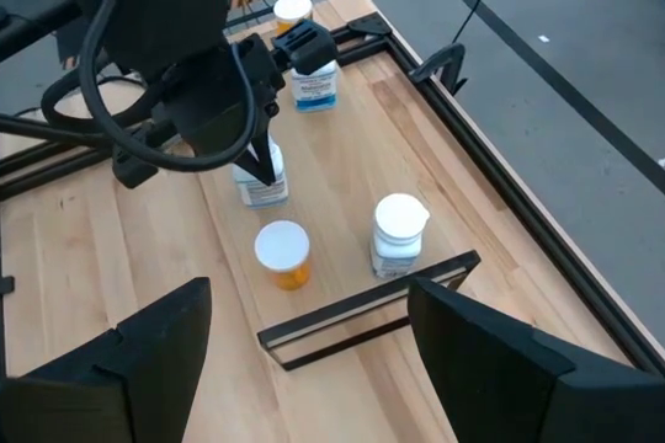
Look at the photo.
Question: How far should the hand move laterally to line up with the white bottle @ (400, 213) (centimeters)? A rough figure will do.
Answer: 9 centimeters right, more or less.

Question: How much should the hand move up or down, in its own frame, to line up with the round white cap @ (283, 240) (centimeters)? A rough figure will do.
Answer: Move 8 centimeters down.

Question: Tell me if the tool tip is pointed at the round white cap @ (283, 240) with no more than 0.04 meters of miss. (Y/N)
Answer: N.

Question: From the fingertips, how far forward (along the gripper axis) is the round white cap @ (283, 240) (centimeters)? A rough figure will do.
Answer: 21 centimeters ahead.

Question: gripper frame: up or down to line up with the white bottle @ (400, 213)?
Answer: Go down.

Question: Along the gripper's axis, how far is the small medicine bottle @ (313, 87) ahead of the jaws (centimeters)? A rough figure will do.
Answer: About 38 centimeters along the axis.

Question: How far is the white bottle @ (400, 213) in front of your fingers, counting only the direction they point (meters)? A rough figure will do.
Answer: That'd be 0.20 meters.

